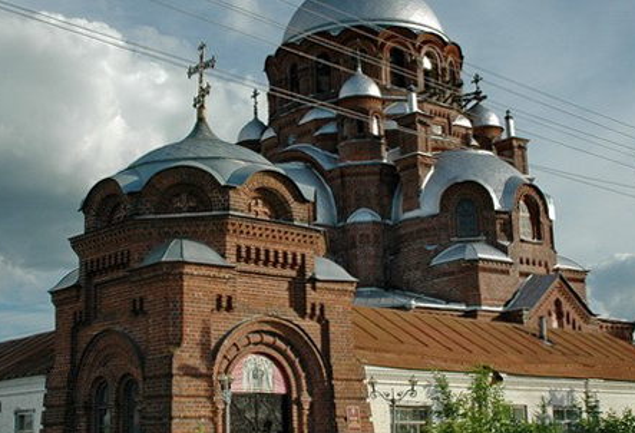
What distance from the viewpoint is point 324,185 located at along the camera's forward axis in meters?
33.2

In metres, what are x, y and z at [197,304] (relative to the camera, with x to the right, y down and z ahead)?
(-1.84, 1.34, 14.75)

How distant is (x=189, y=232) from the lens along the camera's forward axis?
15527mm

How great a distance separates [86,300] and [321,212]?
16.7 metres

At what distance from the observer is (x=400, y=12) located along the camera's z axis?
3688cm

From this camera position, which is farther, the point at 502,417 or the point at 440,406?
the point at 440,406

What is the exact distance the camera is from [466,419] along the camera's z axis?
1653 centimetres

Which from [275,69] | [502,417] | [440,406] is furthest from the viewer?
[275,69]

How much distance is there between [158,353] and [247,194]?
3.07m

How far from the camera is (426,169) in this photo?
3242cm

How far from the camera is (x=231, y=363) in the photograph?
1502cm

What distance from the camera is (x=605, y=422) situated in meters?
20.6

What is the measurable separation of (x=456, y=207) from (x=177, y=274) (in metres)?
18.2

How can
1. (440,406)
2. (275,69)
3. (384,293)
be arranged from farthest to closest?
(275,69) → (384,293) → (440,406)

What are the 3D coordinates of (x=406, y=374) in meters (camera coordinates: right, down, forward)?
(1.64, 2.93, 18.03)

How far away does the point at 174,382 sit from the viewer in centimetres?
1426

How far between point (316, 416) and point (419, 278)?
625 inches

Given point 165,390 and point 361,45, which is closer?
point 165,390

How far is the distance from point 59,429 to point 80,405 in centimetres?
59

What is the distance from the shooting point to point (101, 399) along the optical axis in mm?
16009

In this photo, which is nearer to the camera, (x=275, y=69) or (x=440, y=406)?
(x=440, y=406)

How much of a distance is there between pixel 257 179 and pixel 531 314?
15.4 meters

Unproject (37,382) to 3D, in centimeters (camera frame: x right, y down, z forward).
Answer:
(-507, 300, 1748)
